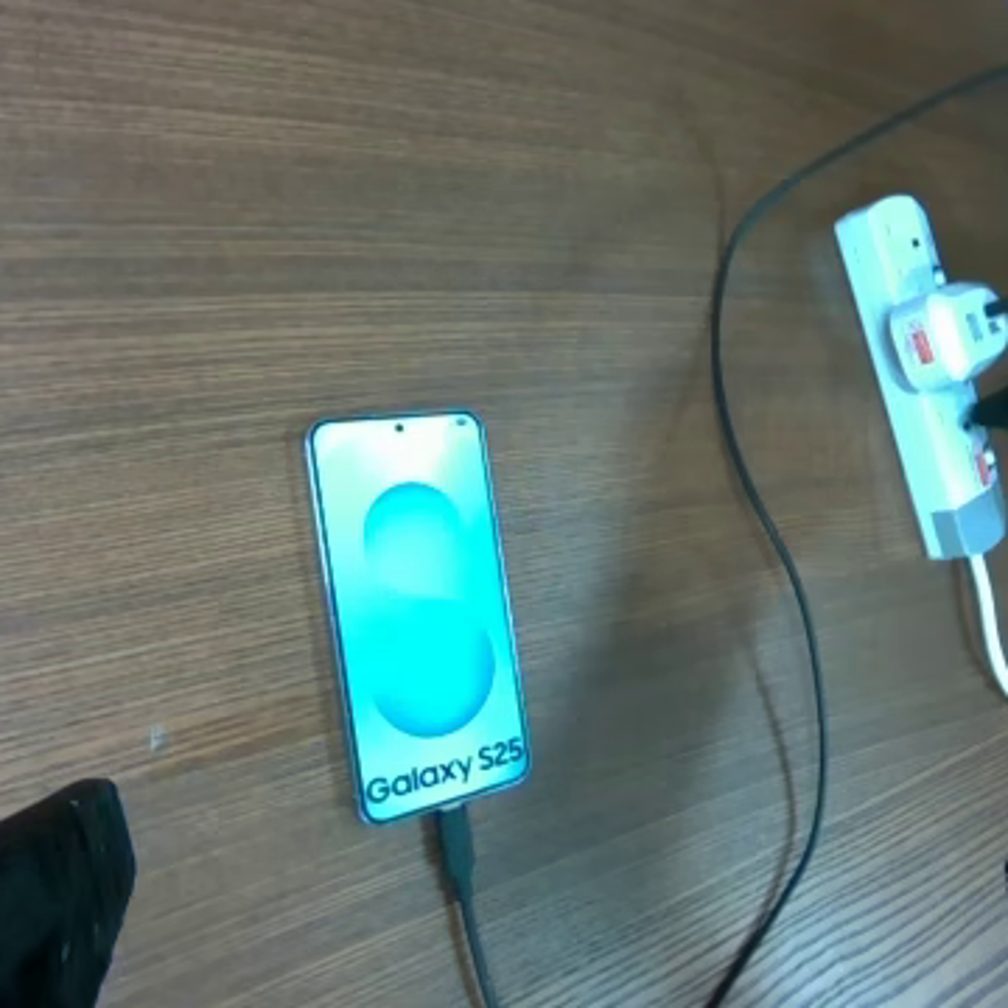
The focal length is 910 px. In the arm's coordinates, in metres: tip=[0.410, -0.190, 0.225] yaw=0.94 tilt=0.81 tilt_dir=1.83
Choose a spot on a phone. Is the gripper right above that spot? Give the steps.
Phone: at (399, 466)
Spot straight below the gripper: (167, 696)
Error right in the image ≈ 0.073 m
Error up in the image ≈ 0.082 m
Image right, in the arm's axes = (cos(yaw), sin(yaw)) = (cos(0.94), sin(0.94)) = (0.590, 0.808)
Image up, in the arm's axes = (-sin(yaw), cos(yaw)) = (-0.808, 0.590)
Move = error right × image right + error up × image up = 0.073 × (0.590, 0.808) + 0.082 × (-0.808, 0.590) = (-0.023, 0.107) m
Target = tip + move = (0.410, -0.190) + (-0.023, 0.107) = (0.387, -0.083) m
Length of the move = √((-0.023)² + 0.107²) = 0.109 m
Lined up (within 0.02 m)? 0.109 ≥ 0.02, so no
